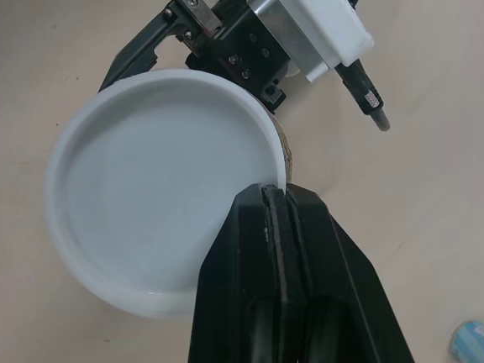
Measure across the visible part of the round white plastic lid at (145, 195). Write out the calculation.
Physical size ≈ 7.0 cm
Opposite edges: (82, 282), (230, 82)
Size in pixels = sqrt((230 - 82)^2 + (282 - 82)^2) = 249 px
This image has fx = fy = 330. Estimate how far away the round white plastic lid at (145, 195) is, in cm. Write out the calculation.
Distance = focal length * physical size / size in pixels = 330 * 7.0 / 249 = 9.3 cm
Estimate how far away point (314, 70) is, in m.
0.137
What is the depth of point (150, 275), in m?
0.100
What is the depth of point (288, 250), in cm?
6.5
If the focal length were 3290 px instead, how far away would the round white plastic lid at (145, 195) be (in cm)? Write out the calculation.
Distance = focal length * physical size / size in pixels = 3290 * 7.0 / 249 = 92.5 cm
